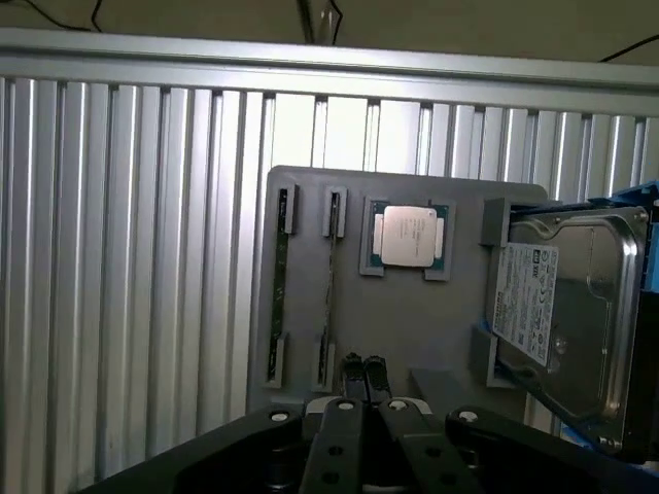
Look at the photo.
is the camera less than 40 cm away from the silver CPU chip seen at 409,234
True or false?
True

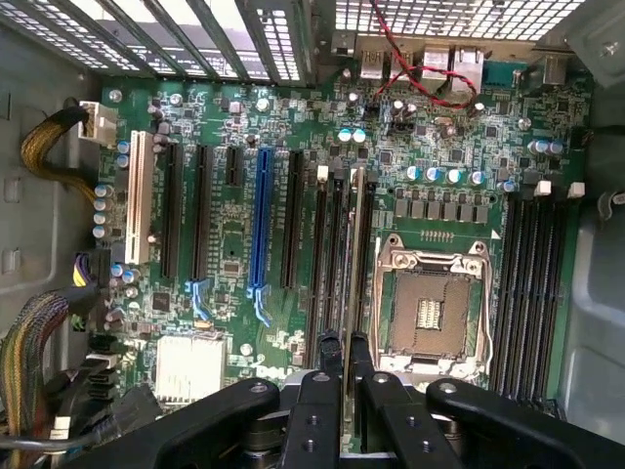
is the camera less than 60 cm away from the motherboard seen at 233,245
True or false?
True

